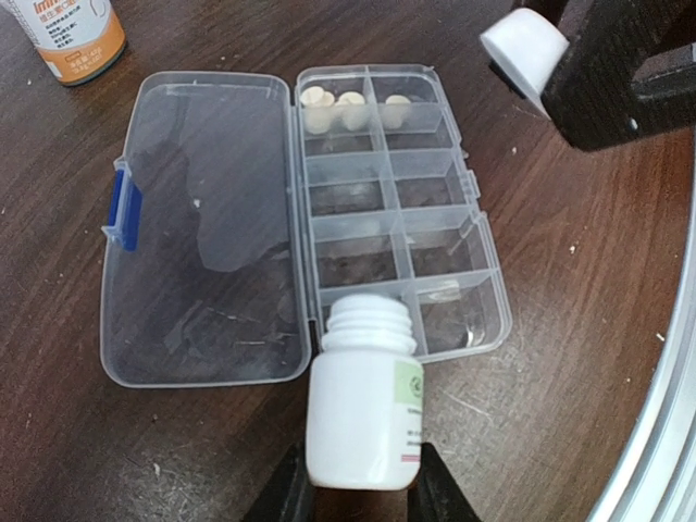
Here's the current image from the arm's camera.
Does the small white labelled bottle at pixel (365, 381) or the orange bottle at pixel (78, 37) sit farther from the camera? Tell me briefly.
The orange bottle is further.

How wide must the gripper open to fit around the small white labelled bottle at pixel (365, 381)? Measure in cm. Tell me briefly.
It's about 2.6cm across.

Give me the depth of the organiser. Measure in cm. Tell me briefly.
About 14.2cm from the camera.

